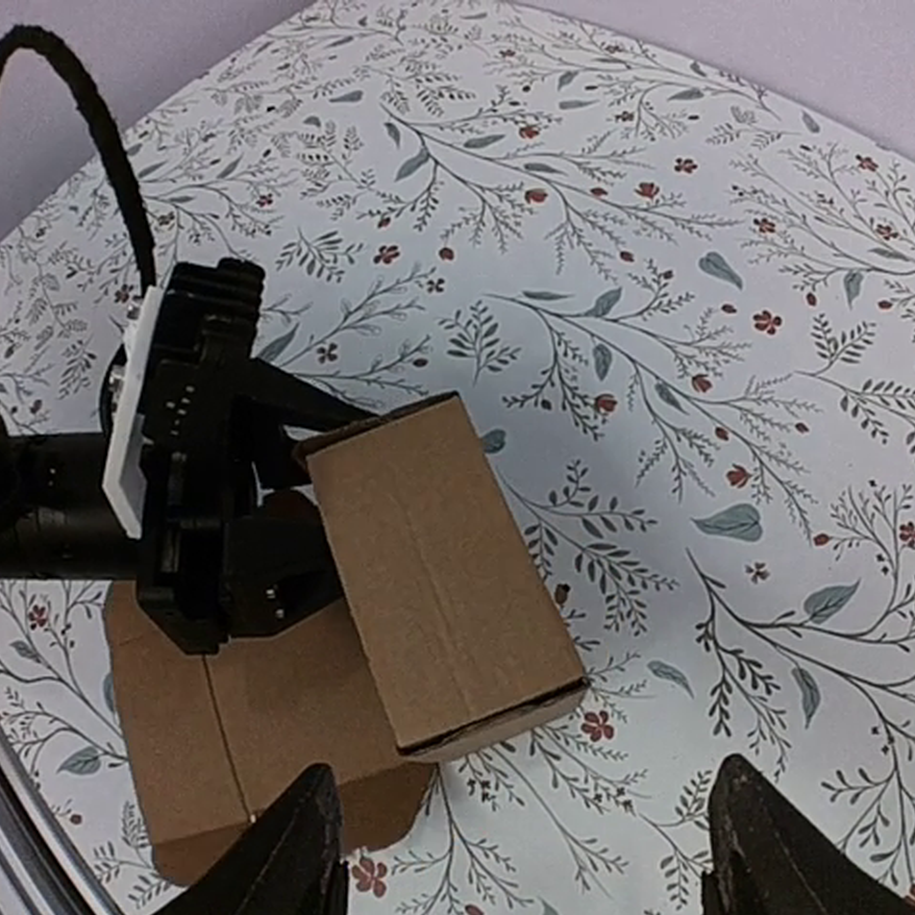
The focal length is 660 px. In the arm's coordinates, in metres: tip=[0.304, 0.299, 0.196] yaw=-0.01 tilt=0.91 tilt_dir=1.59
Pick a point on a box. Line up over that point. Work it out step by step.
Box: at (446, 654)
Going straight down, the gripper lands at: (540, 778)
Offset right in the picture ≈ -0.025 m
Offset up in the picture ≈ 0.039 m
Picture right, in the arm's axes = (cos(yaw), sin(yaw)) = (cos(-0.01), sin(-0.01)) = (1.000, -0.010)
Picture up, in the arm's axes = (-sin(yaw), cos(yaw)) = (0.010, 1.000)
Move = offset right × picture right + offset up × picture up = -0.025 × (1.000, -0.010) + 0.039 × (0.010, 1.000) = (-0.025, 0.039) m
Target = tip + move = (0.304, 0.299) + (-0.025, 0.039) = (0.279, 0.338) m
Distance to move = √((-0.025)² + 0.039²) = 0.046 m
Already lined up (within 0.02 m)? 0.046 ≥ 0.02, so no
